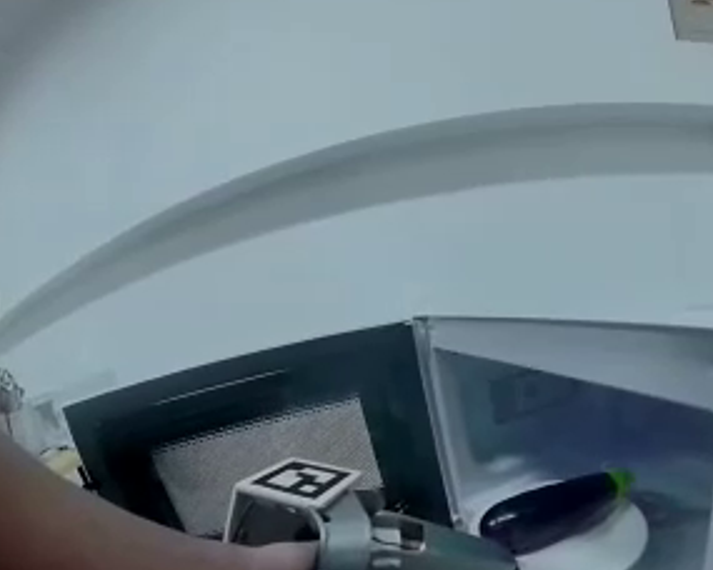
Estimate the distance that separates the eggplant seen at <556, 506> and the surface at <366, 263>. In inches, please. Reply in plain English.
As the crow flies, the eggplant seen at <556, 506> to the surface at <366, 263> is 42.7 in.

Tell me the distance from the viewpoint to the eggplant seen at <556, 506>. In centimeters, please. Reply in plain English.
In camera coordinates, the eggplant seen at <556, 506> has a depth of 22.9 cm.

